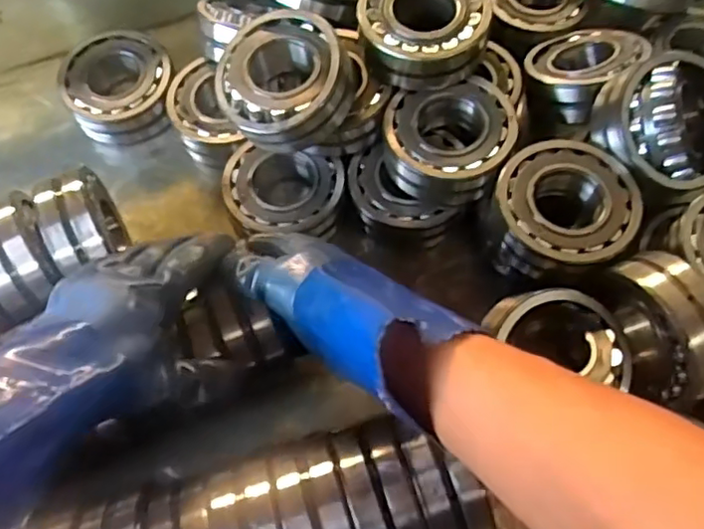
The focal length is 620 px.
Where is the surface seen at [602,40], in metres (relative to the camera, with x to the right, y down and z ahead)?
(0.250, -0.224, 0.624)

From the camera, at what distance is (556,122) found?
0.655 metres

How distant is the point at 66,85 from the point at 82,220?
220 mm

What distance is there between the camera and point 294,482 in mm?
401

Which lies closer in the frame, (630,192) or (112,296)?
(112,296)

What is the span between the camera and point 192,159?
0.677 meters

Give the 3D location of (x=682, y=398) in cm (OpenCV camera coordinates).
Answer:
(24.6, 10.0, 46.4)

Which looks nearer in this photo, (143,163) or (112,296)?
(112,296)

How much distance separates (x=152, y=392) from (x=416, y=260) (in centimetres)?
30.3

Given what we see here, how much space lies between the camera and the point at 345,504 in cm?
39.6

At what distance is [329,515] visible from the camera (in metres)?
0.395

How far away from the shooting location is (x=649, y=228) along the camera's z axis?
558 millimetres

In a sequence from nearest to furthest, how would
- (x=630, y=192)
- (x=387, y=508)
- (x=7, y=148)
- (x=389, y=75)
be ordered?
1. (x=387, y=508)
2. (x=630, y=192)
3. (x=389, y=75)
4. (x=7, y=148)

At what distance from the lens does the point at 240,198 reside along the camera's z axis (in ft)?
1.932

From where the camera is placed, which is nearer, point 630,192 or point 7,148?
point 630,192

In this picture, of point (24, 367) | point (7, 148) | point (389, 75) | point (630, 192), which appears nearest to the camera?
point (24, 367)

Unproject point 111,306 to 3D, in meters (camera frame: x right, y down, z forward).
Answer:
(-0.151, 0.027, 0.393)

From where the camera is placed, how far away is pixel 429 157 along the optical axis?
552 millimetres

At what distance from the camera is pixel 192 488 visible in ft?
1.374

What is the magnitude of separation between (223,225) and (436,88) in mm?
243

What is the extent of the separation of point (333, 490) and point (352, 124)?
12.80 inches

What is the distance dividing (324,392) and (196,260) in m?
0.169

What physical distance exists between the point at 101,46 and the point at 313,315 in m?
0.461
